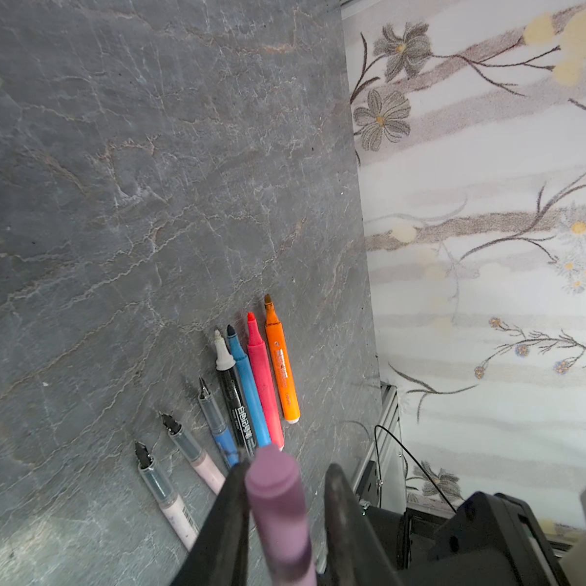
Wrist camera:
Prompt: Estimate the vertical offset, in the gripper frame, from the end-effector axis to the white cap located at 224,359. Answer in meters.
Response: 0.061 m down

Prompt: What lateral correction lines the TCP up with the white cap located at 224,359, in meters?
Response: 0.044 m to the left

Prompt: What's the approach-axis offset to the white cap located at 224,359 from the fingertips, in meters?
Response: approximately 0.129 m

